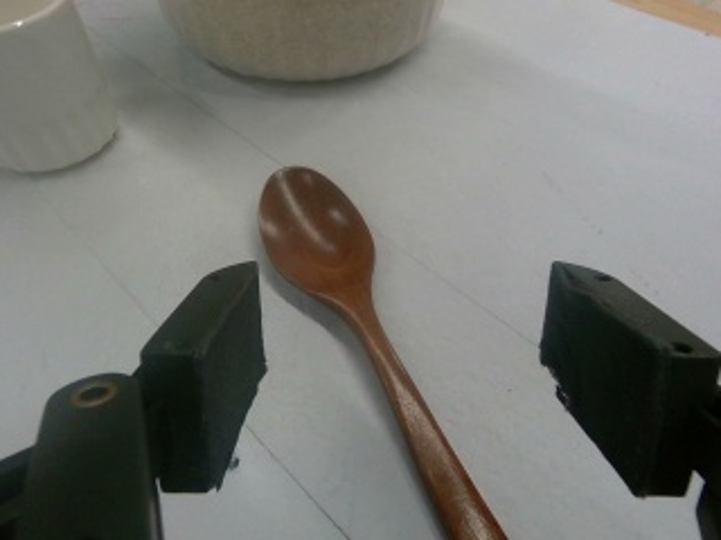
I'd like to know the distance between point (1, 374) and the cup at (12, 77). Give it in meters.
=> 0.115 meters.
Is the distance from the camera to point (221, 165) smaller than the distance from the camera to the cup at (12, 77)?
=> No.
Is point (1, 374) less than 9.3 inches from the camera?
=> Yes.
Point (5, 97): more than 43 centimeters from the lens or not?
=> No.
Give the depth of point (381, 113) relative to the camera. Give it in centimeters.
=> 26.5 centimeters.
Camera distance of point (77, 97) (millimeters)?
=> 214 millimeters.
